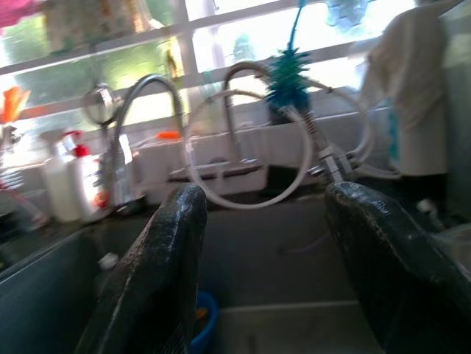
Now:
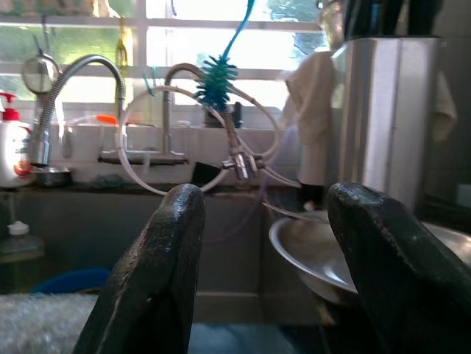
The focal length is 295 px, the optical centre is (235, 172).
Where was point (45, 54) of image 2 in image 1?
[103, 83]
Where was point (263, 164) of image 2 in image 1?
[358, 163]
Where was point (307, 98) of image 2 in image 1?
[401, 72]
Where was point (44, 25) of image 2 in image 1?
[94, 54]
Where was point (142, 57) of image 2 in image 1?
[192, 64]
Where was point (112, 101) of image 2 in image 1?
[170, 115]
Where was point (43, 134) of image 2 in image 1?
[117, 172]
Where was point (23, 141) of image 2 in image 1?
[97, 173]
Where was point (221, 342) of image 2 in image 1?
out of view
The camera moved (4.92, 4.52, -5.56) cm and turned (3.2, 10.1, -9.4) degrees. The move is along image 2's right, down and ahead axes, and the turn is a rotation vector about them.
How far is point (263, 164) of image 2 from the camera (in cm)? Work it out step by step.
Match in image 1: (358, 163)
Lens distortion: small
With the camera's turn undone = (358, 163) rotated by (-3.2, -10.1, 9.4) degrees = (299, 195)
Shift in x = 299 - 263 = 36 px
Pixels from centre = 299 - 235 = 64 px
Depth = (focal length * move right - pixels from centre * move ahead) / shift = (295 * 4.92 - 64 * (-5.56)) / 36 = (1451.4 - (-355.84)) / 36 = 1807.24 / 36 = 50.2 cm
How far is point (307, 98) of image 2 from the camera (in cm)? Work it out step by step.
Match in image 1: (401, 72)
Lens distortion: small
With the camera's turn undone = (401, 72) rotated by (-3.2, -10.1, 9.4) degrees = (348, 119)
Shift in x = 348 - 307 = 41 px
Pixels from centre = 348 - 235 = 113 px
Depth = (focal length * move right - pixels from centre * move ahead) / shift = (295 * 4.92 - 113 * (-5.56)) / 41 = (1451.4 - (-628.28)) / 41 = 2079.68 / 41 = 50.7 cm
